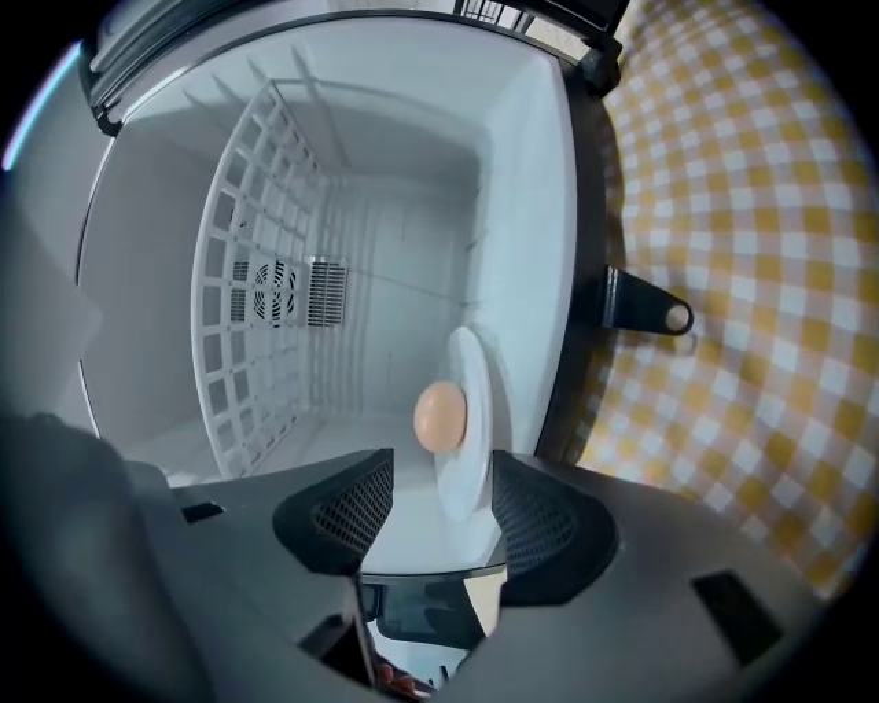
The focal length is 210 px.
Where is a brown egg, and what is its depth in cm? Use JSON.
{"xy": [440, 416], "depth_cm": 14.1}
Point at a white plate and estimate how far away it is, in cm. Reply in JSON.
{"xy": [474, 413], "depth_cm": 12.7}
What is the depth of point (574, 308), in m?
0.083
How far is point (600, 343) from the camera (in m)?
0.107
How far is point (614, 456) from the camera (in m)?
0.086
